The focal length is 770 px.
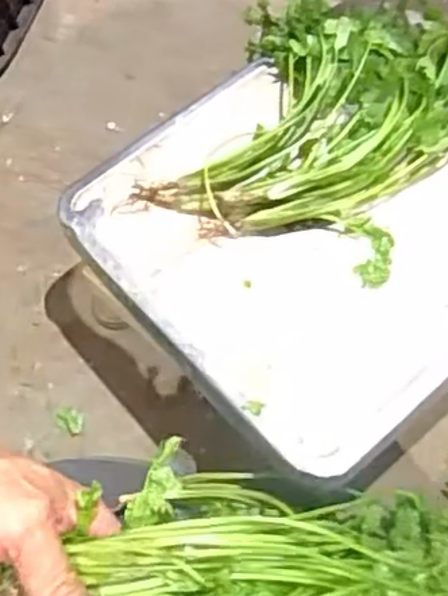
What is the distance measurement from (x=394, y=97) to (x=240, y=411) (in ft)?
0.87

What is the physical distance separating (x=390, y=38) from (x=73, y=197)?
0.914ft

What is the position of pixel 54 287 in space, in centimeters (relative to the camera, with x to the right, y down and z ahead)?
(-14.3, -0.9, 65.6)

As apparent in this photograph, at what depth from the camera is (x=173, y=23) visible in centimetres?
82.2

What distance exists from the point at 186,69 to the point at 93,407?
0.38 m

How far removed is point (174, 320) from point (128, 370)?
0.361 ft

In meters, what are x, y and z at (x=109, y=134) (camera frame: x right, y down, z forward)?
(-0.109, -0.158, 0.739)

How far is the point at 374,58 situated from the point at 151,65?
0.929 ft

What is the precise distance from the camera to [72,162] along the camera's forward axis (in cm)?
72.3

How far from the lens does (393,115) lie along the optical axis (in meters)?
0.57

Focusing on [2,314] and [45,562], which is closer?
[45,562]

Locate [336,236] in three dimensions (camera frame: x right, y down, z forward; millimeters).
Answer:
(80, -44, 544)

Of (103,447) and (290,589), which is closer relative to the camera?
(290,589)

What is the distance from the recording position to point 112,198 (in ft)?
1.91

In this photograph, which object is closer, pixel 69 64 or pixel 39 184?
pixel 39 184

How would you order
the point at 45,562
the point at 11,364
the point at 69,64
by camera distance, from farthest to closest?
the point at 69,64
the point at 11,364
the point at 45,562

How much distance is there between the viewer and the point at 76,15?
0.83 metres

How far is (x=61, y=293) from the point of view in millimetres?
655

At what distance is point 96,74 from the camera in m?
0.79

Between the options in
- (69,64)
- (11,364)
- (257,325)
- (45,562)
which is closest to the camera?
(45,562)

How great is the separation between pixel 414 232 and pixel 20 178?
37.8 cm

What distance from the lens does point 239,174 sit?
1.838 ft

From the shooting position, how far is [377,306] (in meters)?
0.52
